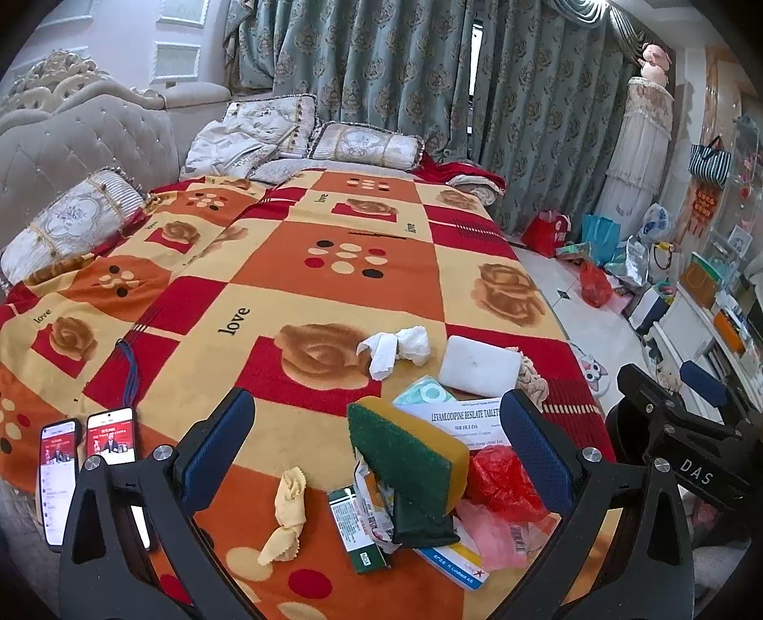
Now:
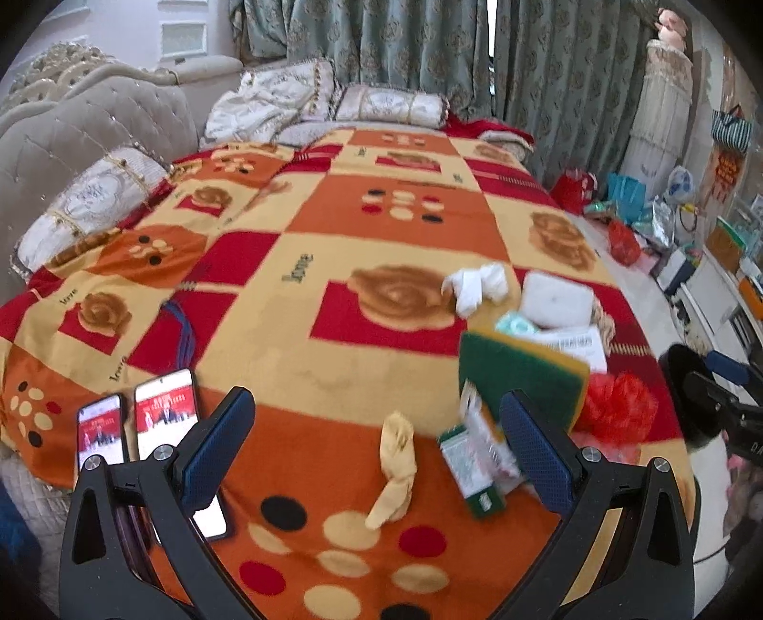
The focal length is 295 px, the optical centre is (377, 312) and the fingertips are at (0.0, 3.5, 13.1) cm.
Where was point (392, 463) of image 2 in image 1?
[282, 512]
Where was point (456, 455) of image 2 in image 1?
[342, 513]
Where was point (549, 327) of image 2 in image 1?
[468, 392]
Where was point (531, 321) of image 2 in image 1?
[445, 386]
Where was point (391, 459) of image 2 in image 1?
[282, 508]
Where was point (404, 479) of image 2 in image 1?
[291, 527]
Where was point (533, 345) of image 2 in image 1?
[417, 421]
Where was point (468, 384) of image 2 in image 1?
[357, 451]
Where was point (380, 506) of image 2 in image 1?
[269, 547]
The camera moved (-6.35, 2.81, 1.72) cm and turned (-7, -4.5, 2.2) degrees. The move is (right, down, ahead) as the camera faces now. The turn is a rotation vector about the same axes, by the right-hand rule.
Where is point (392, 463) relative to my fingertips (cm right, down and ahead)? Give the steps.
Same point in image 1: (282, 512)
Lens distortion: too large to triangulate
Depth by eye ≈ 18.8 cm
Right of the camera ≈ 1.0 cm
Down from the camera ≈ 10.6 cm
From the fingertips = (right, down, depth) − fingertips = (1.0, 10.6, 18.8) − (0.0, 3.5, 13.1) = (1.0, 7.1, 5.7) cm
Would closing now pinch that exact spot? no
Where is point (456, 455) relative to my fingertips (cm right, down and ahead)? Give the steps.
Same point in image 1: (342, 513)
Lens distortion: too large to triangulate
Depth by eye ≈ 19.1 cm
Right of the camera ≈ 5.7 cm
Down from the camera ≈ 10.4 cm
From the fingertips = (right, down, depth) − fingertips = (5.7, 10.4, 19.1) − (0.0, 3.5, 13.1) = (5.7, 6.9, 6.0) cm
Would closing now pinch that exact spot? no
